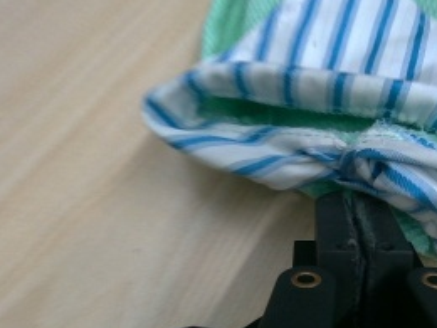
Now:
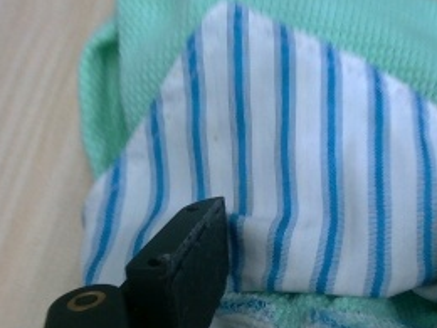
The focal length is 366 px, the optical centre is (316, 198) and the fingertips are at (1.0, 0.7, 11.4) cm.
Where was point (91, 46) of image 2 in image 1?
out of view
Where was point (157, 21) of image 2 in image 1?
out of view
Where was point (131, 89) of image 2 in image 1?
[259, 1]
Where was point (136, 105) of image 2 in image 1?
[258, 12]
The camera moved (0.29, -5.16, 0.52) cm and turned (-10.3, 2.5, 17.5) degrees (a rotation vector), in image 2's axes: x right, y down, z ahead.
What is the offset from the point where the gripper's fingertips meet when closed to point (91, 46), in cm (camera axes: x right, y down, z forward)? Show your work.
In image 1: out of view, so can't triangulate
Depth by eye: about 13.1 cm
Right of the camera = (x - centre x) * depth / focal length = (91 - 316) * 13.1 / 366 = -8.1 cm
Down from the camera = (y - centre y) * depth / focal length = (46 - 198) * 13.1 / 366 = -5.4 cm
Offset = (right, down, depth) - fingertips = (-8.1, -5.4, 13.1) - (1.0, 0.7, 11.4) = (-9.1, -6.1, 1.7) cm
Between the fingers? no
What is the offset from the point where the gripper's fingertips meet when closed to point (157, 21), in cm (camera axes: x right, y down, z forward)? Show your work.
In image 1: out of view, so can't triangulate
Depth by eye: about 12.6 cm
Right of the camera = (x - centre x) * depth / focal length = (157 - 316) * 12.6 / 366 = -5.5 cm
Down from the camera = (y - centre y) * depth / focal length = (21 - 198) * 12.6 / 366 = -6.1 cm
Offset = (right, down, depth) - fingertips = (-5.5, -6.1, 12.6) - (1.0, 0.7, 11.4) = (-6.5, -6.8, 1.2) cm
Between the fingers? no
